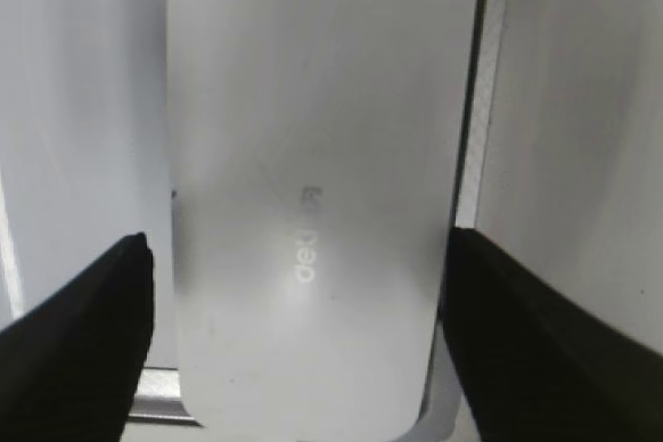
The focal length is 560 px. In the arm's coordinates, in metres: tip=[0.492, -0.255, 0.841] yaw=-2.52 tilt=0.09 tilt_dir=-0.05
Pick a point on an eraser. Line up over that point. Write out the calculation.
Eraser: at (317, 174)
Spot straight below the gripper: (297, 248)
Offset right in the picture ≈ 0.004 m
Offset up in the picture ≈ 0.017 m
Picture right, in the arm's axes = (cos(yaw), sin(yaw)) = (cos(-2.52), sin(-2.52)) = (-0.813, -0.582)
Picture up, in the arm's axes = (-sin(yaw), cos(yaw)) = (0.582, -0.813)
Move = offset right × picture right + offset up × picture up = 0.004 × (-0.813, -0.582) + 0.017 × (0.582, -0.813) = (0.007, -0.016) m
New position = tip + move = (0.492, -0.255) + (0.007, -0.016) = (0.499, -0.271) m
Distance to move = √(0.007² + (-0.016)²) = 0.017 m
Lined up to begin with (within 0.02 m)? 0.017 < 0.02, so yes
